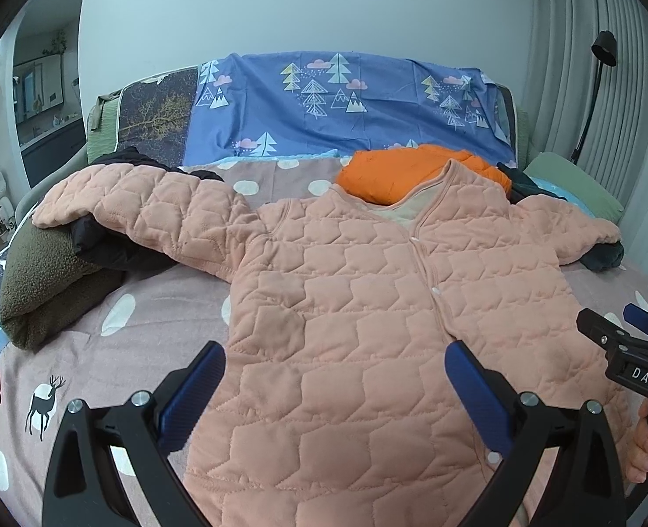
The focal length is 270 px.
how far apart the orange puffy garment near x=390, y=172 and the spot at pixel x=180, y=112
99 centimeters

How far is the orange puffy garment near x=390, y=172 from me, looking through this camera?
50 centimeters

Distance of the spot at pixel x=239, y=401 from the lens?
18 centimeters

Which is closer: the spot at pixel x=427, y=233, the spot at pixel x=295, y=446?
the spot at pixel x=295, y=446

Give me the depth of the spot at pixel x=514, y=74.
98 centimeters

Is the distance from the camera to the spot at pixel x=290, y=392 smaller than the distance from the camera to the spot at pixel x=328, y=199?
yes

